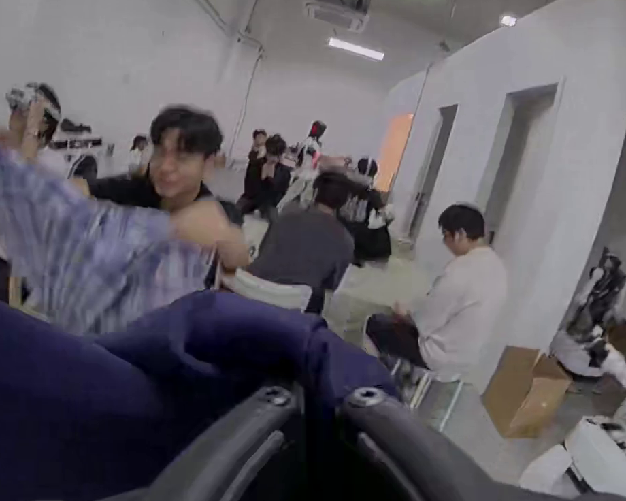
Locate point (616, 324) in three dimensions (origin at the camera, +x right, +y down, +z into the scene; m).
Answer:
(2.953, 0.824, 3.006)

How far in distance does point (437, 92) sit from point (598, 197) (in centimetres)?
371.5

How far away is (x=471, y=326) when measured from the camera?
164.4 centimetres

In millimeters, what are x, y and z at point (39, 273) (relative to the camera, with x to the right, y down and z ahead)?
(-564, 65, 676)

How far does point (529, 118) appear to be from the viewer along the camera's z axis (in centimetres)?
293.5

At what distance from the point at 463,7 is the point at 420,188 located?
4.946 meters

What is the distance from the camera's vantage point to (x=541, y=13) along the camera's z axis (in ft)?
8.340

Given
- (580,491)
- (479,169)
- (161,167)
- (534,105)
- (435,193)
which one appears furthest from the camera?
(435,193)

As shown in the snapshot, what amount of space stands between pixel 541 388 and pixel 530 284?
2.205ft

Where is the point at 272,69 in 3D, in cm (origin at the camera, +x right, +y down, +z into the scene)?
(-94.5, -409.2, 809.3)

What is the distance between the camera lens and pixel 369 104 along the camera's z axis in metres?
8.052

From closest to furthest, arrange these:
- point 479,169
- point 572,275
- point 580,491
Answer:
point 580,491, point 572,275, point 479,169

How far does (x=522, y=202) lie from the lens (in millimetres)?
2761

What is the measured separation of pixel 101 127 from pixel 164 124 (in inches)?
161.83

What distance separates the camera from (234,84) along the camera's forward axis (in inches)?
321.20

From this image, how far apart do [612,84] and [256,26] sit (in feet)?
25.877

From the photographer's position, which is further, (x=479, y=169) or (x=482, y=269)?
(x=479, y=169)

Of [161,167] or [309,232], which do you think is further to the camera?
[309,232]

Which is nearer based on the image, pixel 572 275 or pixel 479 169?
pixel 572 275

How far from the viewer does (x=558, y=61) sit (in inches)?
88.87

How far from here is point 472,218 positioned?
1.730m

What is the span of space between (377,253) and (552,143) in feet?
6.031

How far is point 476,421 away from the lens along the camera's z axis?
7.221 ft
